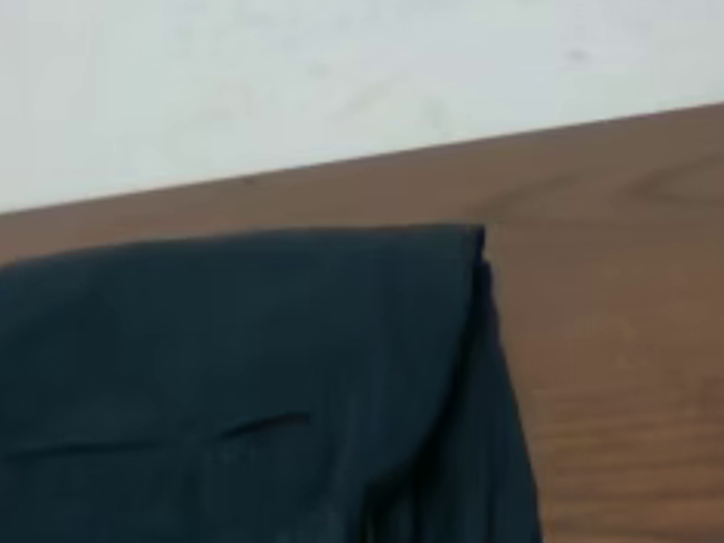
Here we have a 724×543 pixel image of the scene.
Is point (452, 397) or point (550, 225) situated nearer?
point (452, 397)

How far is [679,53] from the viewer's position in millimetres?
561

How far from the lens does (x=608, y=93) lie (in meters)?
0.578

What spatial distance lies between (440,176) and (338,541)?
0.331m

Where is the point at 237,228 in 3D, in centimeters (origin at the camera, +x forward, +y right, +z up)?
(57.6, -6.5, 2.4)

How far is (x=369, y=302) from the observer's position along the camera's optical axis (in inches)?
14.70

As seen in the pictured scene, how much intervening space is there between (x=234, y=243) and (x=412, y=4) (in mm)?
211

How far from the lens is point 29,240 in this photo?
0.629 metres

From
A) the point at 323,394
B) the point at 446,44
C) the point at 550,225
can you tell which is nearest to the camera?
the point at 323,394

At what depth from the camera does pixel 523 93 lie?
58.6cm

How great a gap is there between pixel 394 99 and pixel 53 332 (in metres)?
0.272

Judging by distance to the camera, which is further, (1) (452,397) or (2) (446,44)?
(2) (446,44)

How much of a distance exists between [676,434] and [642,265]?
119mm

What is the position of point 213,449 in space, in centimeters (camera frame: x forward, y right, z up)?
(32.5, -4.4, -5.5)

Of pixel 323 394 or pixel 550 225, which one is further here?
pixel 550 225

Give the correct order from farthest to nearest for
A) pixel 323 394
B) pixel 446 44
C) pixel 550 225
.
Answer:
pixel 446 44 > pixel 550 225 > pixel 323 394

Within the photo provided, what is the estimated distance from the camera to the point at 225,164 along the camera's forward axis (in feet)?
2.081

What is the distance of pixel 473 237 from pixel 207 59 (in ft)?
0.836

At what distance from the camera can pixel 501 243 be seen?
493 millimetres

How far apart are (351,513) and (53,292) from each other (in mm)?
187

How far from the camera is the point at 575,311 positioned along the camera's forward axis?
0.426 metres

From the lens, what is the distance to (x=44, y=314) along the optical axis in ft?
1.332

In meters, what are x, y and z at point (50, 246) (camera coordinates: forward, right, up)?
(0.613, -0.172, 0.014)
